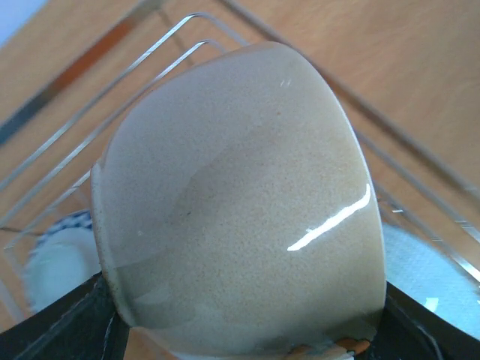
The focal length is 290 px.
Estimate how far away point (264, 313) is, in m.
0.061
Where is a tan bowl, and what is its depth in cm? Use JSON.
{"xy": [237, 220], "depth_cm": 6.5}
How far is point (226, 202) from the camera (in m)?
0.066
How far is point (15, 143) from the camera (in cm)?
34.2
